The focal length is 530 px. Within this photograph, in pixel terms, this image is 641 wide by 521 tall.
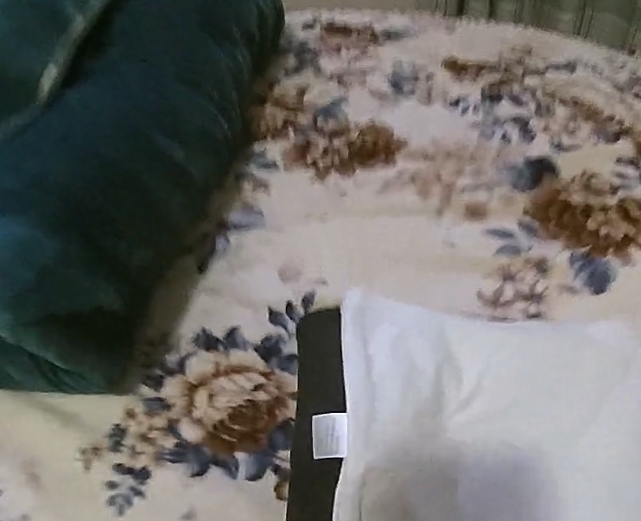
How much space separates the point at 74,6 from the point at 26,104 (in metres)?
0.140

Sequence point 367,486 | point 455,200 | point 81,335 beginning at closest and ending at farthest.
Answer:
point 367,486 → point 81,335 → point 455,200

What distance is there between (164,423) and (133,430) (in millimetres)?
25

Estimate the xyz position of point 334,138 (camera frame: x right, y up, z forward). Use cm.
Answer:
(1.5, 14.1, 59.5)

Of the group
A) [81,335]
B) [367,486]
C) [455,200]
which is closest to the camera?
[367,486]

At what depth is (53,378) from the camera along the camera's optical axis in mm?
378

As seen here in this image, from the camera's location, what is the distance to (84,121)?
1.391ft

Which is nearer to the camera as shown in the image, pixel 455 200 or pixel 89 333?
pixel 89 333

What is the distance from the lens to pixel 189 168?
47.9 centimetres

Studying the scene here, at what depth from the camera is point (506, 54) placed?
0.772 metres

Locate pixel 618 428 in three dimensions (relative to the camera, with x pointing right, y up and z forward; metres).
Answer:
(0.188, -0.096, 0.279)

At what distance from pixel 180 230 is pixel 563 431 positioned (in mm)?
350

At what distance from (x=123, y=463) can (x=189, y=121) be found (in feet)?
1.045

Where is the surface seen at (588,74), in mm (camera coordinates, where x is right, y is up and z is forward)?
(417, 324, 739)

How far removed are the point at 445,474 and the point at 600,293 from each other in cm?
25.4

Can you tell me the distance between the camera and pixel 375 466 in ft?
0.875

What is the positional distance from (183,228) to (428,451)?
0.297 metres

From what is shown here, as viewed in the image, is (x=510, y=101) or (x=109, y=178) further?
(x=510, y=101)

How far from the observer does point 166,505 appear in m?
0.316

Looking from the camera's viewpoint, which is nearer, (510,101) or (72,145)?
(72,145)

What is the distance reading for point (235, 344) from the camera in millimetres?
413

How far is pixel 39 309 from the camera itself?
1.113 feet

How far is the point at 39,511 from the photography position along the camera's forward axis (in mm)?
312
